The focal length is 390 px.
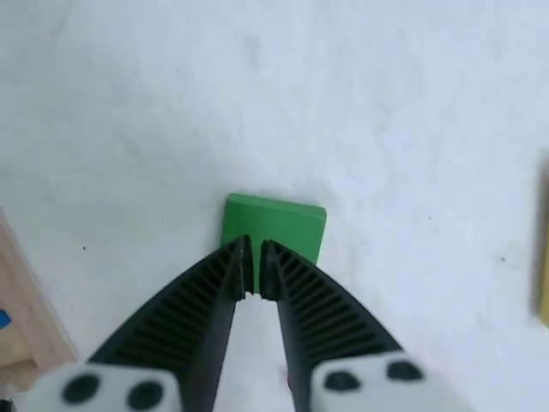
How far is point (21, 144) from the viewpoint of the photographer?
137 mm

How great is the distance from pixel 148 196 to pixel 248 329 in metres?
0.07

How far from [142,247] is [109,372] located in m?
0.07

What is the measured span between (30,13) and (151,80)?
43mm

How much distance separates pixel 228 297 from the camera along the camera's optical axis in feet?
0.36

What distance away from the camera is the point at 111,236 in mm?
146

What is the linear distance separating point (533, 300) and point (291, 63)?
0.418 feet

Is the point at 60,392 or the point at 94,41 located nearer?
the point at 60,392

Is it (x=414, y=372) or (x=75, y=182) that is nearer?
(x=414, y=372)

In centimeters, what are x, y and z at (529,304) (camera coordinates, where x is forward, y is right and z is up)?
(15.0, 9.5, -3.8)

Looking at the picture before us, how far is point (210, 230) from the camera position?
0.474ft

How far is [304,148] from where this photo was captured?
0.442 ft

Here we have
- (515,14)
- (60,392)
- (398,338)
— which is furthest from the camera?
(398,338)

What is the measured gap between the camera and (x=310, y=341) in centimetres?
8.9

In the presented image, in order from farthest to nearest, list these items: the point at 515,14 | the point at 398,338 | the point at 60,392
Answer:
the point at 398,338 > the point at 515,14 > the point at 60,392

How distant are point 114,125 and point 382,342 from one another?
11.0cm

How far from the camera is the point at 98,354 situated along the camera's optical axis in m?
0.08

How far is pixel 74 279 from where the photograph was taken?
5.99 inches

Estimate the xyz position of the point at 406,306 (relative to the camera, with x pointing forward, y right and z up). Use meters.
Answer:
(0.151, 0.048, -0.039)

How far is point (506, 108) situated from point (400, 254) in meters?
0.06

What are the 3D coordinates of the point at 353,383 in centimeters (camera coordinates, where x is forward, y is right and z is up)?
(7.4, 1.4, -3.4)

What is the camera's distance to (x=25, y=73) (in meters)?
0.13

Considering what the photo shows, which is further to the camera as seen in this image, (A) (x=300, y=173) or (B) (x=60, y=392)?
(A) (x=300, y=173)
